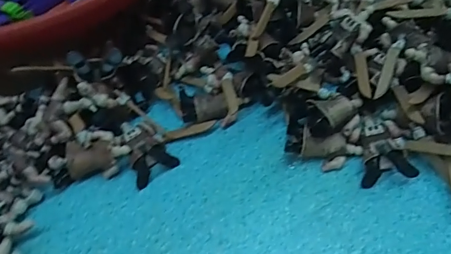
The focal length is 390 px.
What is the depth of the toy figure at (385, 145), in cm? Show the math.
Endpoints: (368, 111), (368, 188)
Actual size ≈ 5.9 cm
Size in the image = 188 - 111 = 77 px
Depth = focal length · actual size / size in the image = 390 · 5.9 / 77 = 29.9 cm
